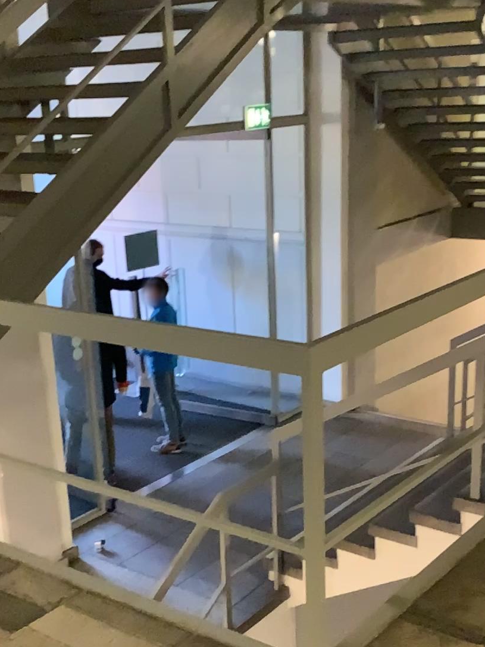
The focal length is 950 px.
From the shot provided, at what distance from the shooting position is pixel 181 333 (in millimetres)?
2607

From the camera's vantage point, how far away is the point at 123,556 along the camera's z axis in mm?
3147

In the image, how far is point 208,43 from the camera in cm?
481

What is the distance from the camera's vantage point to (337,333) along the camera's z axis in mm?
2496

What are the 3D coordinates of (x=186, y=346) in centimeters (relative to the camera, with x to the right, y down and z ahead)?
(-15, 6, 256)

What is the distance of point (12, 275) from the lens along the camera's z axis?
4.08m

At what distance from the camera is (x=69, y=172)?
445 cm

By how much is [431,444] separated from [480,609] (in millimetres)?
530

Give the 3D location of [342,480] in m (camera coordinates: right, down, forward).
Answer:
(0.29, 0.46, 2.76)

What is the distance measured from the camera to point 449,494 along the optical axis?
313cm

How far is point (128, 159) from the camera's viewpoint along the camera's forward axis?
475 centimetres

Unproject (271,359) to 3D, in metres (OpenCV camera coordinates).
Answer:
(0.07, 0.09, 2.41)

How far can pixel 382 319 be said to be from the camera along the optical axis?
8.71ft
